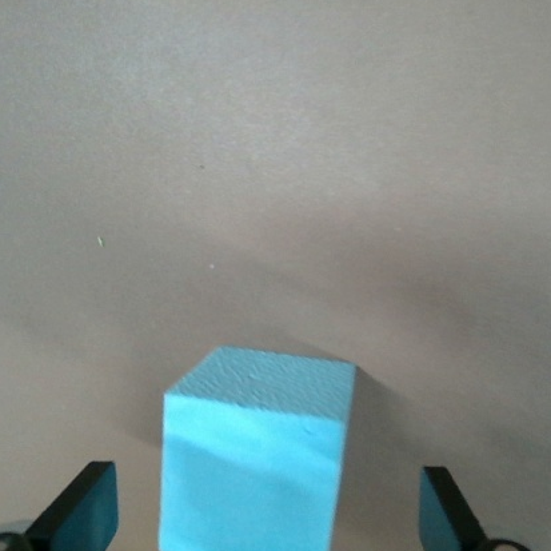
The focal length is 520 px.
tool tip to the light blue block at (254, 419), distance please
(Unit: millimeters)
about 25 mm
